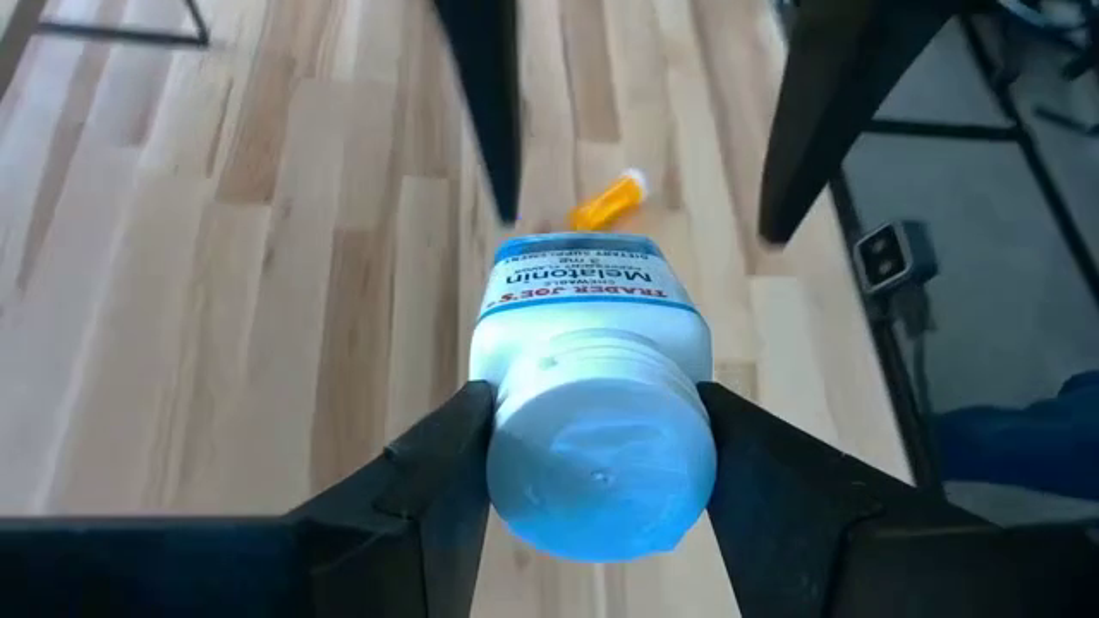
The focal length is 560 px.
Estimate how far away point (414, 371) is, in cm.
36.4
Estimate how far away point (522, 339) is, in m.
0.105
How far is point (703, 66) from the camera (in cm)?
51.8
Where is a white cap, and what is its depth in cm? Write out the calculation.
Location: (601, 448)
Edge pixels: (601, 330), (601, 560)
Size in pixels = 560 - 330 = 230 px
Real size ≈ 3.9 cm
Distance from the camera = focal length × real size / size in pixels = 560 × 3.9 / 230 = 9.5 cm
